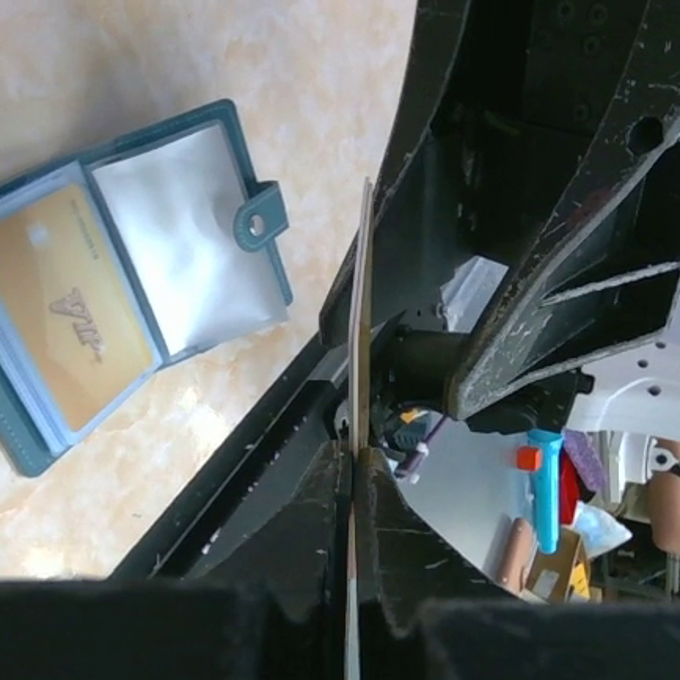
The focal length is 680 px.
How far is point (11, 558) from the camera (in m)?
0.27
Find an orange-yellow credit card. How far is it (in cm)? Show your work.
Pixel: (41, 250)
Edges: (21, 207), (117, 396)
Apparent span = sqrt((117 - 21)^2 + (396 - 207)^2) = 212 px
True span ≈ 8.5 cm
Distance from the camera = focal length * true span / apparent span = 680 * 8.5 / 212 = 27.3 cm
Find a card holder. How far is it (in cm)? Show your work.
Pixel: (87, 275)
Edges: (51, 162), (165, 366)
Apparent span = sqrt((165 - 51)^2 + (366 - 162)^2) = 234 px
True span ≈ 10.0 cm
Distance from the camera = focal length * true span / apparent span = 680 * 10.0 / 234 = 29.1 cm
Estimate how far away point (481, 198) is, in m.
0.23
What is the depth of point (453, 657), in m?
0.03
